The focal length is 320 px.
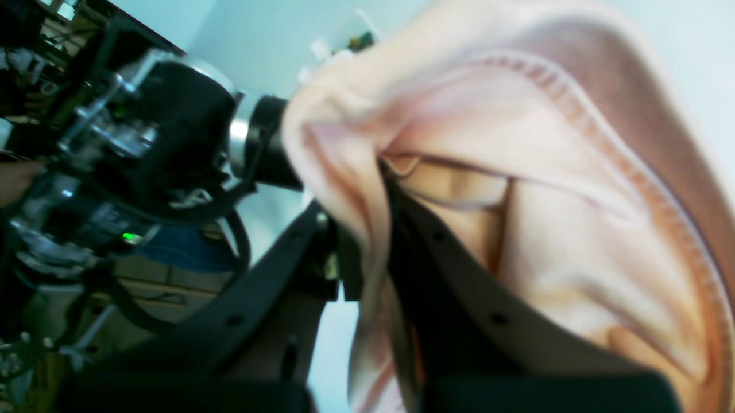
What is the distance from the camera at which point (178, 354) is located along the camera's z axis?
51 mm
